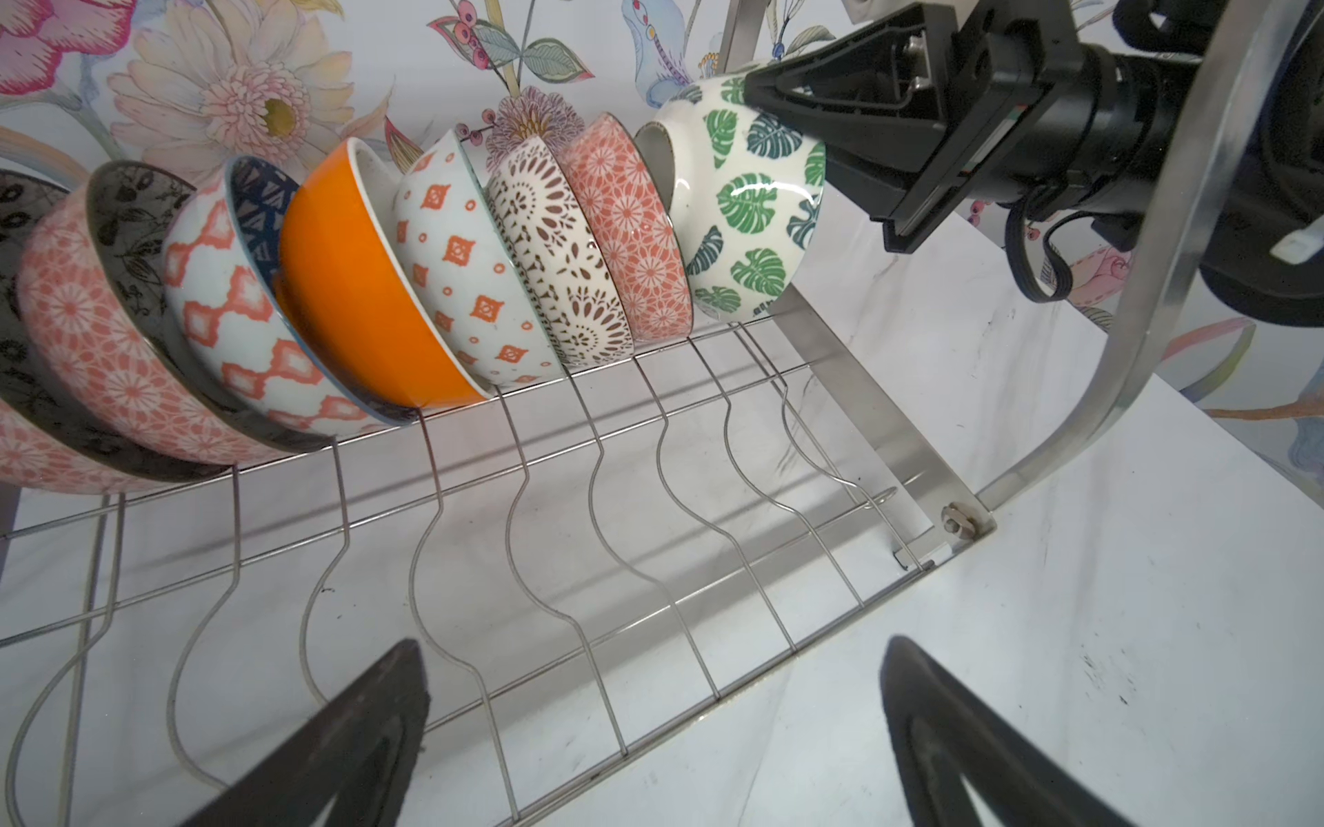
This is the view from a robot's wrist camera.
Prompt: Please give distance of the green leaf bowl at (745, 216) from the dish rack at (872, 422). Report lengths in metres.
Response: 0.123

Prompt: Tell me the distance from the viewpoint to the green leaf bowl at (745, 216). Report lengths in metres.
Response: 0.195

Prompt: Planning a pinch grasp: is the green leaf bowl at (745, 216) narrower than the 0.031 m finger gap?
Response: No

